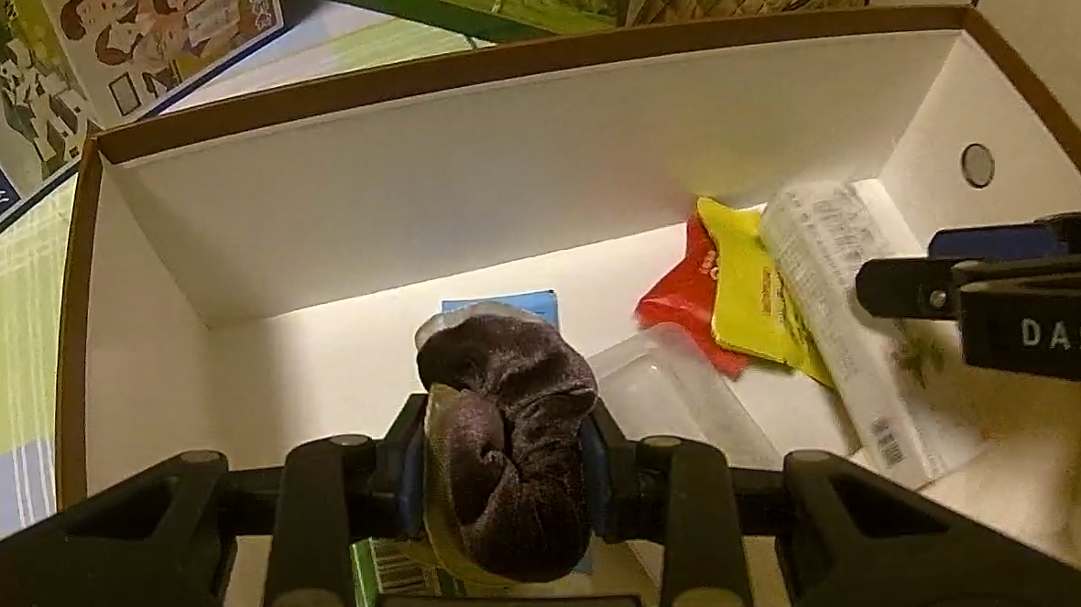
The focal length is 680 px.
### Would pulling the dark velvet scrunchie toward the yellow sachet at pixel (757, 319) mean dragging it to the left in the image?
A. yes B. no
B

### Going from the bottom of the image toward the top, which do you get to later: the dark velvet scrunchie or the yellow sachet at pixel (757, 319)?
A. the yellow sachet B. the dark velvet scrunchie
A

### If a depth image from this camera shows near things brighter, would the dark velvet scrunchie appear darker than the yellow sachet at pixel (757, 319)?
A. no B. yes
A

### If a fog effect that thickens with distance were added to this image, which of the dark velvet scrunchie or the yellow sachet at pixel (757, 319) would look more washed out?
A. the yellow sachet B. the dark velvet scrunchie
A

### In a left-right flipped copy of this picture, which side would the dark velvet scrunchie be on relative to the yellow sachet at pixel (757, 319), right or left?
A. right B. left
A

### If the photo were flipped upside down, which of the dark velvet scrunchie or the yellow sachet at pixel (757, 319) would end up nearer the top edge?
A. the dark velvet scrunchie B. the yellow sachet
A

